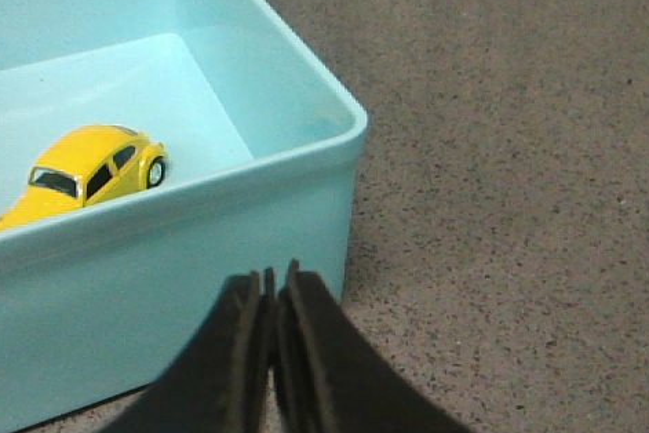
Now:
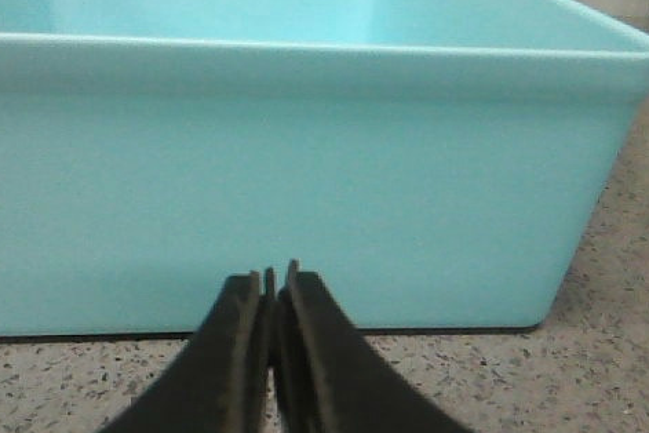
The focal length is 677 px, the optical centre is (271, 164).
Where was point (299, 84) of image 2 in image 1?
[71, 246]
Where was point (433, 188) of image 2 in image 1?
[213, 270]
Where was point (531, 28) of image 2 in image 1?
[284, 67]
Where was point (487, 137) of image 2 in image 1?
[242, 229]
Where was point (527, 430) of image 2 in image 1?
hidden
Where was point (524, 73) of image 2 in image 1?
[254, 186]
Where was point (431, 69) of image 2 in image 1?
[178, 205]
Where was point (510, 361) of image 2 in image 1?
hidden
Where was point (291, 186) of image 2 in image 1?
[95, 306]
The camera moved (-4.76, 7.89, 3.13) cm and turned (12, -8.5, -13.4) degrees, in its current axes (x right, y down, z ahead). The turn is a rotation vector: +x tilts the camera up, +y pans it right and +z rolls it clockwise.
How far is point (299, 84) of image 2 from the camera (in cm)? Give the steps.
Same point in image 1: (71, 246)
Lens distortion: small
With the camera's turn undone = (71, 246) rotated by (-12, 8.5, 13.4) degrees = (140, 351)
Shift in y = 351 - 84 = 267 px
Pixels from centre = 351 - 164 = 187 px
Depth = (focal length × move down - pixels from centre × move ahead) / shift = (677 × 7.89 - 187 × 3.13) / 267 = (5341.53 - 585.31) / 267 = 4756.22 / 267 = 17.8 cm
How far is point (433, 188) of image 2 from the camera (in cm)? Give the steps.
Same point in image 1: (213, 270)
Lens distortion: small
With the camera's turn undone = (213, 270) rotated by (-12, 8.5, 13.4) degrees = (271, 415)
Shift in y = 415 - 188 = 227 px
Pixels from centre = 415 - 164 = 251 px
Depth = (focal length × move down - pixels from centre × move ahead) / shift = (677 × 7.89 - 251 × 3.13) / 227 = (5341.53 - 785.63) / 227 = 4555.9 / 227 = 20.1 cm
